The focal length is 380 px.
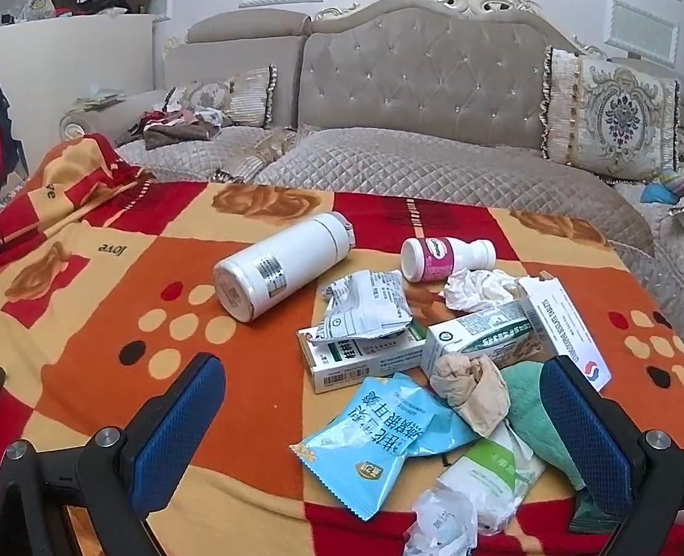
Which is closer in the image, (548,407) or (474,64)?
(548,407)

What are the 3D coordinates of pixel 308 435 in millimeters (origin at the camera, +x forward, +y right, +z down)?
(262, -27, 116)

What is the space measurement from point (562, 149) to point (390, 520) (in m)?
1.539

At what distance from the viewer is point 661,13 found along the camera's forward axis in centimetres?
106.6

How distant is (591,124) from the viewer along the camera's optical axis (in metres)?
1.183

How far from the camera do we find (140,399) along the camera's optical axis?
27.6cm

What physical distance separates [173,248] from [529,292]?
0.436 meters

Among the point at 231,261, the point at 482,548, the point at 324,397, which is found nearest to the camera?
the point at 482,548

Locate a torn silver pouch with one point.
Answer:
(367, 309)

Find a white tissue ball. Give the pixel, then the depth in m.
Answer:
[477,288], 0.382 m

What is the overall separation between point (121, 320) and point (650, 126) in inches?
72.41

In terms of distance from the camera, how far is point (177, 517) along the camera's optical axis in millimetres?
195

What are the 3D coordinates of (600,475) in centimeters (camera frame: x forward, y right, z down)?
(6.3, 5.8, 4.7)

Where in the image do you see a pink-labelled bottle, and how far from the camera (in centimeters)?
[447, 257], 40.2 centimeters

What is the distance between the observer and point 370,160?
1162 millimetres

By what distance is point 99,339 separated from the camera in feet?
1.077

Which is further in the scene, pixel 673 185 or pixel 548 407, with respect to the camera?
pixel 673 185

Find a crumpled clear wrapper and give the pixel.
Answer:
(440,542)

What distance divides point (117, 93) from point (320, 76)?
1020 millimetres

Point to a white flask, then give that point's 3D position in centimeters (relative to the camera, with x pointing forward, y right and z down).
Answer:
[284, 273], at (36.3, -5.5, -0.4)

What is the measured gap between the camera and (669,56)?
118.1 cm

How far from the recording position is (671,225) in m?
0.917

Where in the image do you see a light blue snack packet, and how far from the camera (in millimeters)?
[382, 438], 234 millimeters
